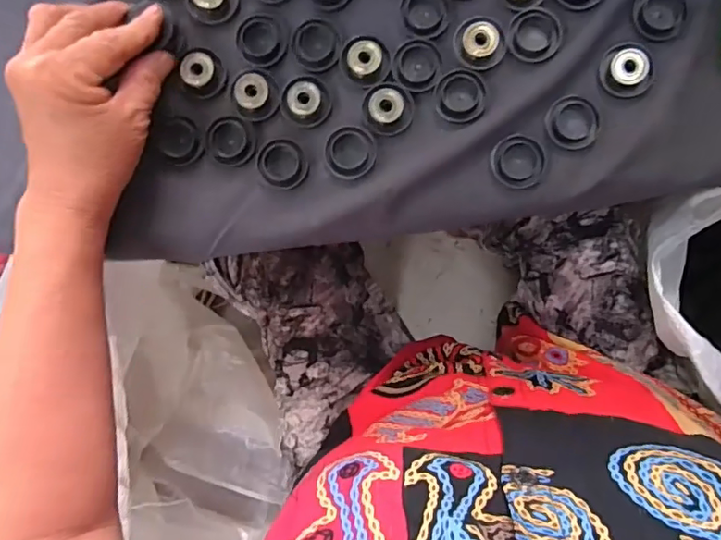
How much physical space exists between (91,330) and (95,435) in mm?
65

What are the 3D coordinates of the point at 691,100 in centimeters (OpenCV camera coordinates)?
(20.8, -10.6, 33.0)

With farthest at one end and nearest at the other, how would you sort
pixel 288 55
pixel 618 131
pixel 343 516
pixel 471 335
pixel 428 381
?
1. pixel 471 335
2. pixel 428 381
3. pixel 288 55
4. pixel 618 131
5. pixel 343 516

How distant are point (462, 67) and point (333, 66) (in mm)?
84

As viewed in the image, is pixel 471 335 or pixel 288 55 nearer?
pixel 288 55

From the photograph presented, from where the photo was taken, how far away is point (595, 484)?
254mm

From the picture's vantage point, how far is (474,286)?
2.719 ft

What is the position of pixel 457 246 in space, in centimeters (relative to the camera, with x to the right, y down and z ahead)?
(15.2, -3.6, 83.6)

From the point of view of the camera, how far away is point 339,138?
366 mm

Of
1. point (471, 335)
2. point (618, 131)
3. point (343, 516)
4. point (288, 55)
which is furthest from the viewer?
point (471, 335)

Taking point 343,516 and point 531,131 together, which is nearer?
point 343,516

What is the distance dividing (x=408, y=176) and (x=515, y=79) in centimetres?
9.2

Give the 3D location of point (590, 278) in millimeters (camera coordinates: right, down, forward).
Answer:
(179, 7, 410)

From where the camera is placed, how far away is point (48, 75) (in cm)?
32.1

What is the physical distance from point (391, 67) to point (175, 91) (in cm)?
14.4

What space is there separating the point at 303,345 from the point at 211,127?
0.19m

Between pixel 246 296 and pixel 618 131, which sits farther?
pixel 246 296

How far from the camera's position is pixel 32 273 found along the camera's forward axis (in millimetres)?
343

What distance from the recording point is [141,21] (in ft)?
1.16

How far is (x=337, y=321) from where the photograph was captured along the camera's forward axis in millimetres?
469

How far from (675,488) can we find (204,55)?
14.59 inches

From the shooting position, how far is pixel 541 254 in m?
0.44

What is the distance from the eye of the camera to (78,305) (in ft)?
1.14
